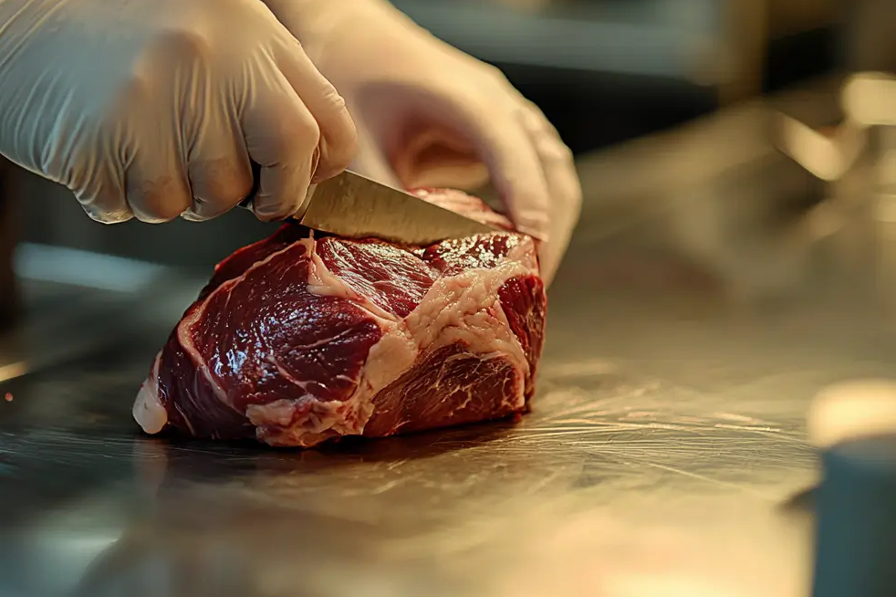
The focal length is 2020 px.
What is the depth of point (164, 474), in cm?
73.0
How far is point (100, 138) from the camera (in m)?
0.702
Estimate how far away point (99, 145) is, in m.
0.704
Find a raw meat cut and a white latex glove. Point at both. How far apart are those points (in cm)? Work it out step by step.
Raw meat cut: pixel (354, 336), depth ~ 75.4 cm
White latex glove: pixel (119, 82), depth ~ 70.1 cm
Gap in the image plane ~ 12.4 cm
Depth gap = 75.4 - 70.1 = 5.3 cm
Straight-line distance = sqrt(gap in the image plane**2 + depth gap**2) = sqrt(12.4**2 + 5.3**2) = 13.5 cm
